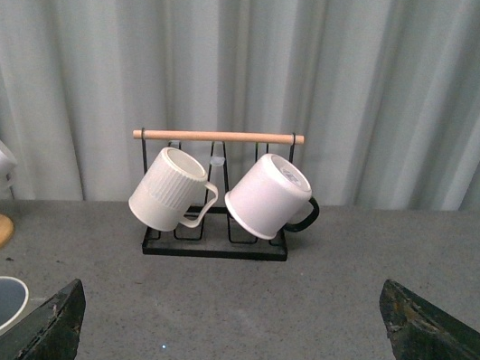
Operator: With 20cm more along my pointing direction, would I still be short of the cup at (174, 181)?
Robot: Yes
Operator: Quick one: lateral offset from the jaws to the cup at (174, 181)? A rough figure will do.
Robot: 4cm left
